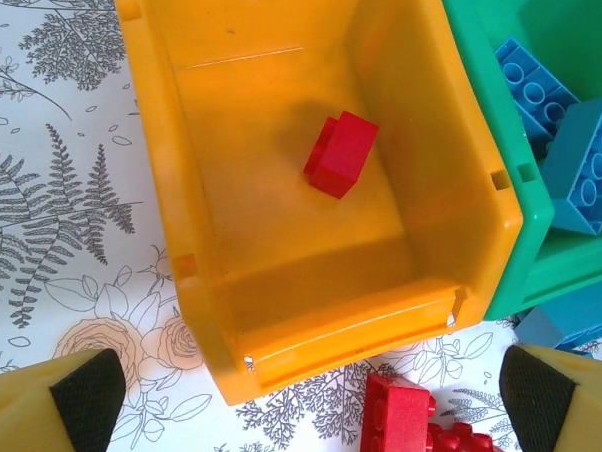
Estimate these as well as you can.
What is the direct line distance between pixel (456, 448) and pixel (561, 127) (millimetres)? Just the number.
165
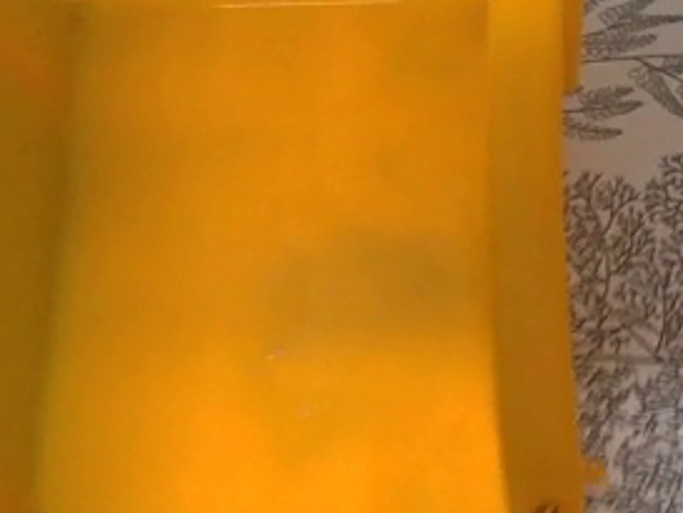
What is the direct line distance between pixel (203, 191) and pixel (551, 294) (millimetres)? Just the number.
112
